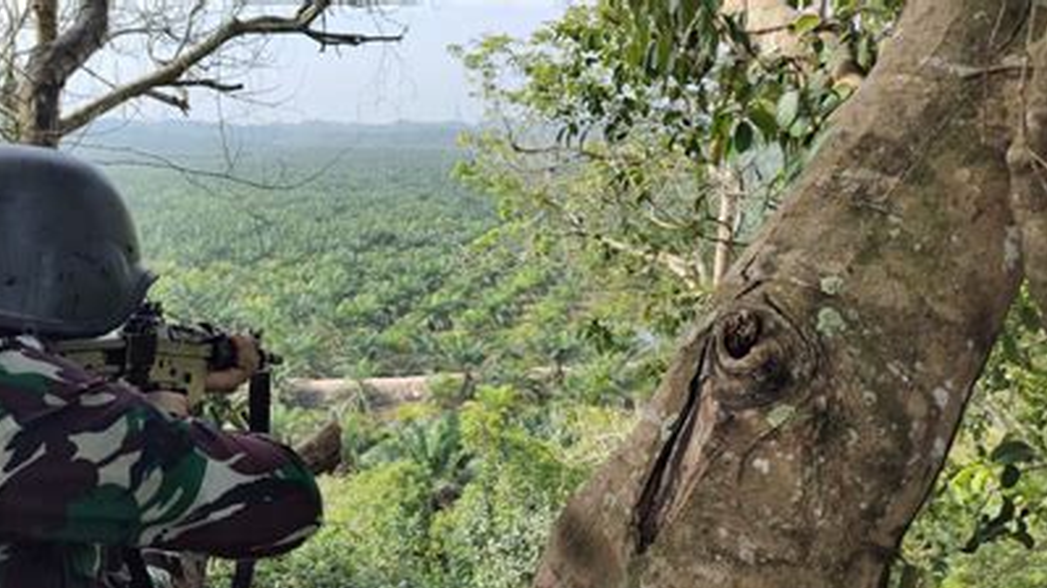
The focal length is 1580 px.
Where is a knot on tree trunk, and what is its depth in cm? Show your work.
Location: (757, 358)
Opposite edges: (712, 392), (796, 329)
Apparent size = √((796 − 712)² + (392 − 329)²) = 105 px
Actual size ≈ 9.0 cm
Distance from the camera = focal length × actual size ÷ apparent size = 1580 × 9.0 ÷ 105 = 135.4 cm
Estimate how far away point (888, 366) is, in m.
1.36
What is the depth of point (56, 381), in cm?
151.6
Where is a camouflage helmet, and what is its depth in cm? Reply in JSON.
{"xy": [14, 242], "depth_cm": 169.9}
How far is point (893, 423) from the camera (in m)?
1.35
